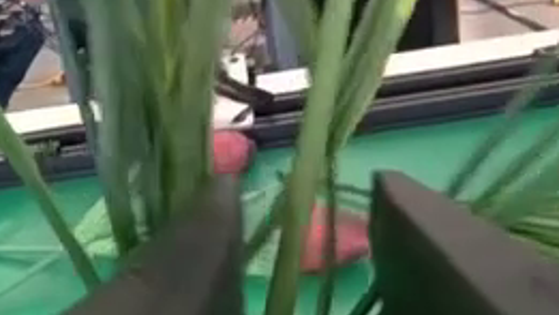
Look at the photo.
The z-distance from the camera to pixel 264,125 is 0.536 metres.
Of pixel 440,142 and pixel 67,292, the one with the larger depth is pixel 440,142.
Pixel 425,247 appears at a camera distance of 0.084 metres.
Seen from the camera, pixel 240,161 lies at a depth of 0.491 metres.
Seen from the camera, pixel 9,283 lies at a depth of 0.406 metres.
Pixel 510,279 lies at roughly 0.072 metres from the camera.
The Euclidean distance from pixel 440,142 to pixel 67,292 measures 0.272 metres.
